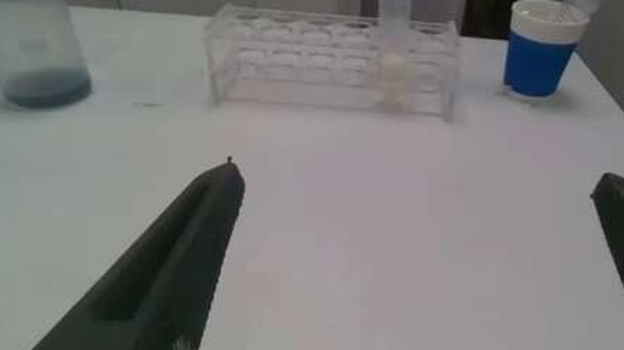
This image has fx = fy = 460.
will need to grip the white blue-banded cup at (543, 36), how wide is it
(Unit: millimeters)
62mm

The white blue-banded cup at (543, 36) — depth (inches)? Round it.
18in

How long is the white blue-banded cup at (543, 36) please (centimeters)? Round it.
10cm

